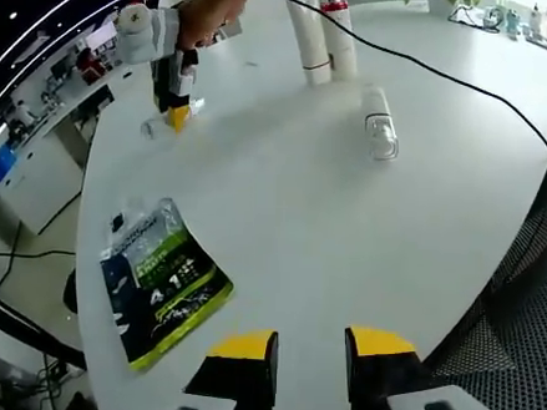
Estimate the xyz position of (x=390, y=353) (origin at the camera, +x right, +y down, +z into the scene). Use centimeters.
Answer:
(4.1, 5.4, 7.7)

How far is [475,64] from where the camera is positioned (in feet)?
1.16

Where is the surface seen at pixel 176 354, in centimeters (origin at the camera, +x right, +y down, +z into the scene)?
(-7.7, 11.0, 16.6)

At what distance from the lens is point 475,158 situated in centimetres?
20.4

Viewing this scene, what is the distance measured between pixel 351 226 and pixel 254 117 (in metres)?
0.23

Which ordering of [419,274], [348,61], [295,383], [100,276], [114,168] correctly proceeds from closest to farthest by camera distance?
[295,383], [419,274], [100,276], [348,61], [114,168]

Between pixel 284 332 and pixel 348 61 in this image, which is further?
pixel 348 61

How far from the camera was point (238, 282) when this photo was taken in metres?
0.19

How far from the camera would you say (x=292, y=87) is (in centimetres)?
40.1

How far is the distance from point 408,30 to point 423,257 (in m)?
0.72

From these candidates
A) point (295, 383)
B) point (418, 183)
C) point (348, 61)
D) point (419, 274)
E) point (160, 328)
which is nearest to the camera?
point (295, 383)

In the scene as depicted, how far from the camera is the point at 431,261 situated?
0.16 metres

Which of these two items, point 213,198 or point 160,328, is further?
point 213,198

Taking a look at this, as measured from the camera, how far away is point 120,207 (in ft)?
1.04

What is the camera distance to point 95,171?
1.438ft

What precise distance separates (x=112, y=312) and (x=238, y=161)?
21.2 cm

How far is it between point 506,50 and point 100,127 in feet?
3.90

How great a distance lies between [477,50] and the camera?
0.40 m

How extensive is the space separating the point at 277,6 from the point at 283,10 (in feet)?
0.29

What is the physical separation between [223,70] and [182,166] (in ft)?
1.25

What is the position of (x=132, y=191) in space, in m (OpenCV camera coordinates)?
(-0.198, -0.020, 0.331)

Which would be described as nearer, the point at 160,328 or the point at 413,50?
the point at 160,328

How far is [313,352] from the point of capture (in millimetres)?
145
